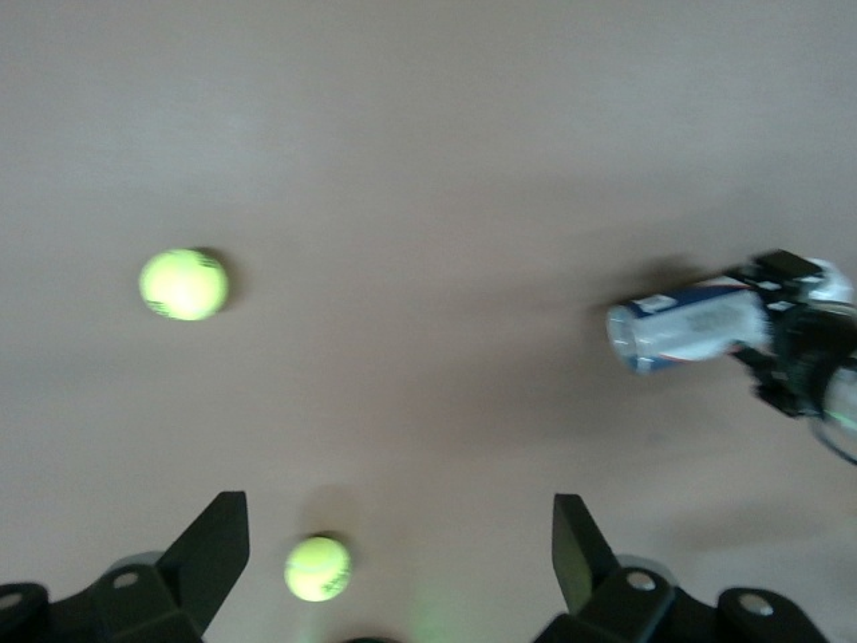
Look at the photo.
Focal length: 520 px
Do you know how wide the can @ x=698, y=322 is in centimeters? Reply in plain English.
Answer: The width across the can @ x=698, y=322 works out to 7.2 centimeters.
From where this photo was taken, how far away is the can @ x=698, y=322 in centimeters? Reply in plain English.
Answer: The estimated depth of the can @ x=698, y=322 from the camera is 50.4 centimeters.
